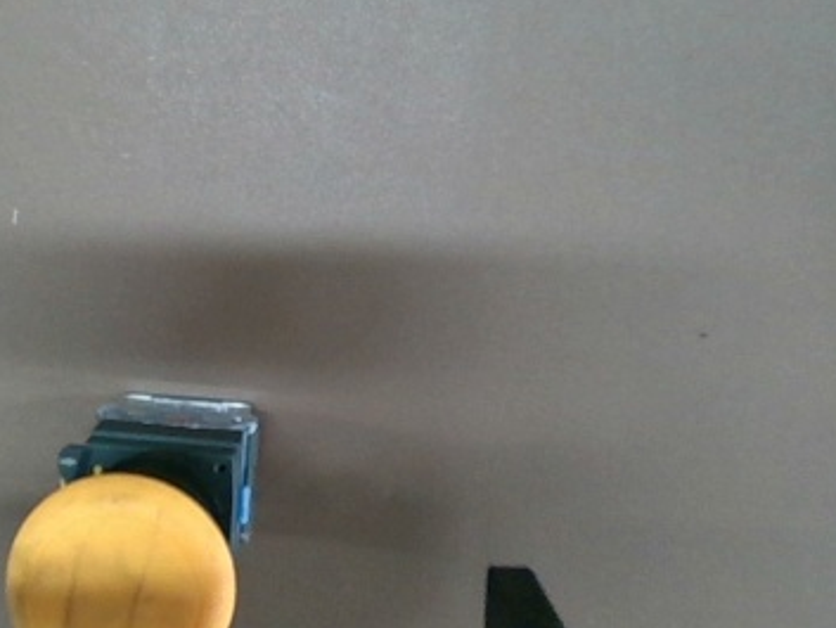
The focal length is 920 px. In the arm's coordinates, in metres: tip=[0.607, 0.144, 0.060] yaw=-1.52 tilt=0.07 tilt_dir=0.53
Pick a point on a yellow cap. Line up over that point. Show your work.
Yellow cap: at (119, 584)
Going straight down, the gripper lands at: (225, 588)
Error right in the picture ≈ -0.017 m
Error up in the picture ≈ 0.006 m
Picture right, in the arm's axes = (cos(yaw), sin(yaw)) = (cos(-1.52), sin(-1.52)) = (0.051, -0.999)
Picture up, in the arm's axes = (-sin(yaw), cos(yaw)) = (0.999, 0.051)
Move = error right × picture right + error up × picture up = -0.017 × (0.051, -0.999) + 0.006 × (0.999, 0.051) = (0.005, 0.017) m
Goal = tip + move = (0.607, 0.144) + (0.005, 0.017) = (0.612, 0.161) m
Length of the move = √(0.005² + 0.017²) = 0.018 m
Already lined up (within 0.02 m)? 0.018 < 0.02, so yes
